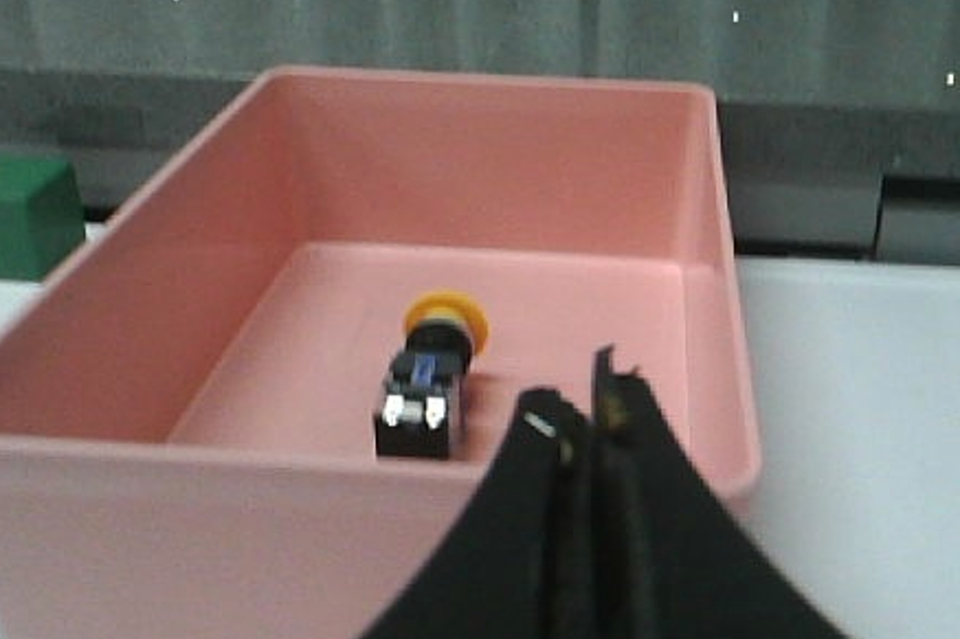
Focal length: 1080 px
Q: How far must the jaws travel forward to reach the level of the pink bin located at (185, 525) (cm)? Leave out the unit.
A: 15.3
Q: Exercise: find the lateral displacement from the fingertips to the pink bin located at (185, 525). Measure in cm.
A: left by 11.1
